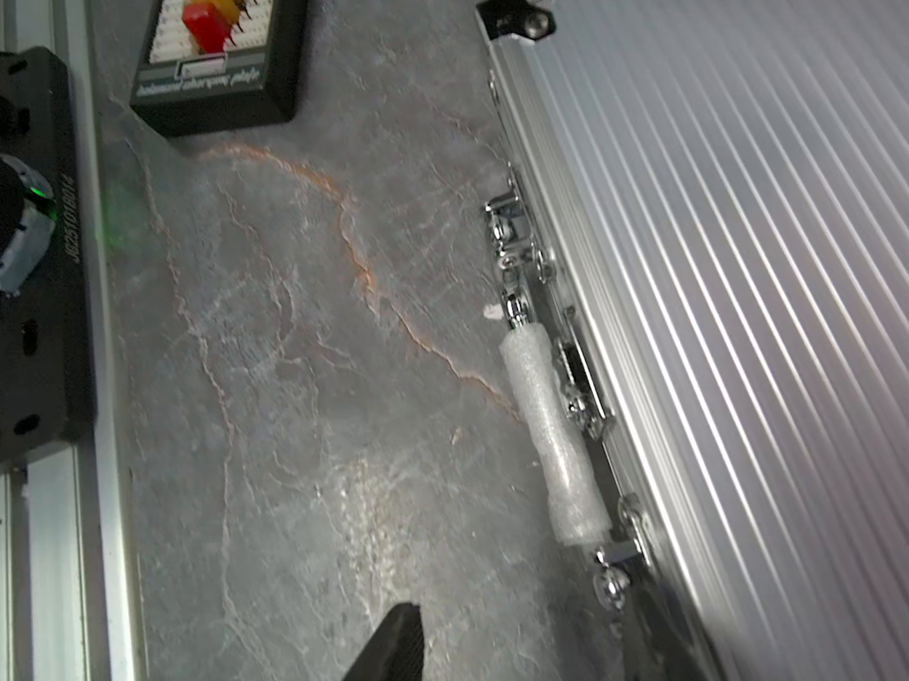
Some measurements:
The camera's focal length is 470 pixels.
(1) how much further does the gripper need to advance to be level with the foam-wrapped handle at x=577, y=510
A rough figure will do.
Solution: The remaining forward travel before the fingers are even with the foam-wrapped handle at x=577, y=510 is 4 centimetres.
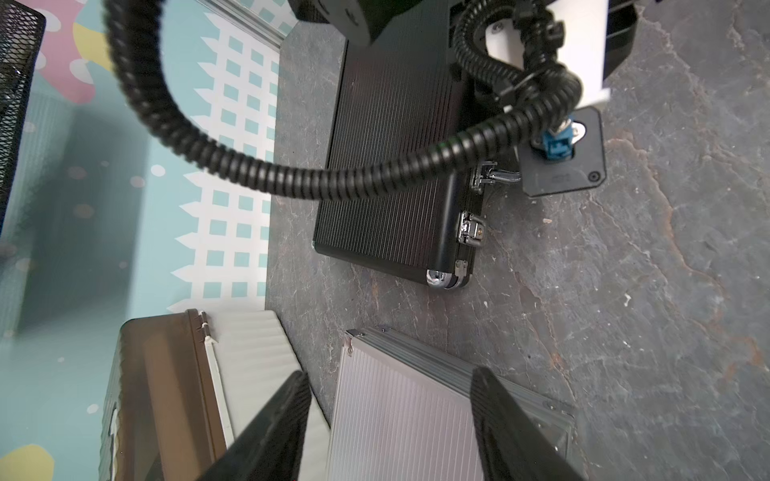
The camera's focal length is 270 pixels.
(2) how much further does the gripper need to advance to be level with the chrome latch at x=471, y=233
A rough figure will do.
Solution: The remaining forward travel before the fingers are even with the chrome latch at x=471, y=233 is 15 centimetres.
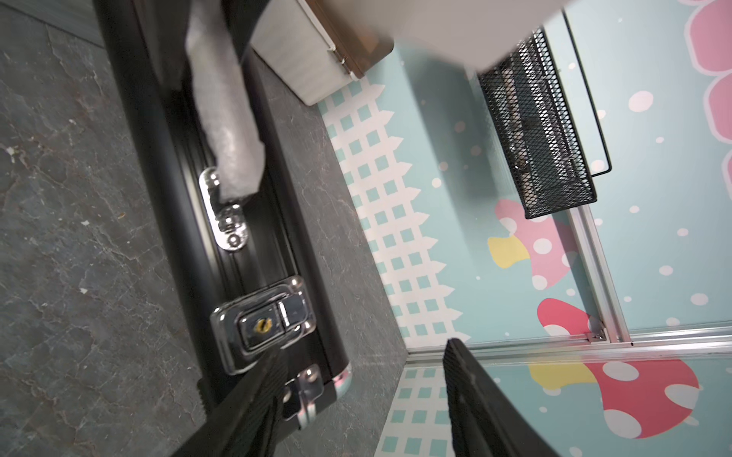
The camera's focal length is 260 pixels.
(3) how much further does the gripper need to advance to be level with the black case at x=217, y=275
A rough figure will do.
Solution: The remaining forward travel before the fingers are even with the black case at x=217, y=275 is 2 centimetres.
